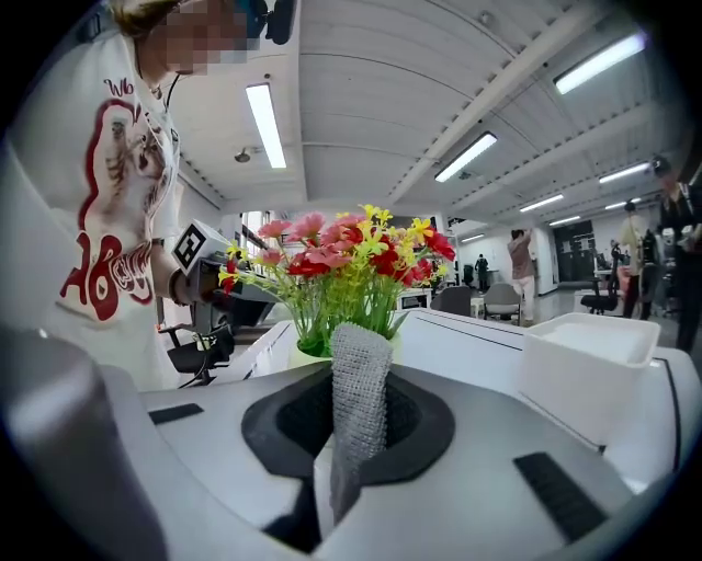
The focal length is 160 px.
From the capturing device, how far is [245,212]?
3.228 m

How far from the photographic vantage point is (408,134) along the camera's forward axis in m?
1.856

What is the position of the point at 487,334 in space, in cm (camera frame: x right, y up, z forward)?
(29.7, -12.3, 29.8)

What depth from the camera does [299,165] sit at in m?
2.165

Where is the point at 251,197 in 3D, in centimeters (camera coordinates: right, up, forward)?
(-227.7, 183.3, 313.5)

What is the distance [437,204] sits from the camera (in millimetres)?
4019

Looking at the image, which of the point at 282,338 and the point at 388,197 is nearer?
the point at 282,338

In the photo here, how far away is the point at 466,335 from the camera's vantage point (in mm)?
318

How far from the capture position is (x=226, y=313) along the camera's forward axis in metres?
0.217

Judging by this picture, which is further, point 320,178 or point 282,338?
point 320,178

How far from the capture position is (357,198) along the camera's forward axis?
373.9 centimetres

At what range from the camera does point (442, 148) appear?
6.109 feet

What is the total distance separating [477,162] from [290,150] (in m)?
3.249

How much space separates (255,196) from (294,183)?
1036mm

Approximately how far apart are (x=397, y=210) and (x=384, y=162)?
5.271ft

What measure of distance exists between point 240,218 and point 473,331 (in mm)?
5498

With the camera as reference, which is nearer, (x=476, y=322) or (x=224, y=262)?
(x=224, y=262)

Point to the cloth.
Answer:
(359, 400)

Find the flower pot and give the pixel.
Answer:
(304, 358)
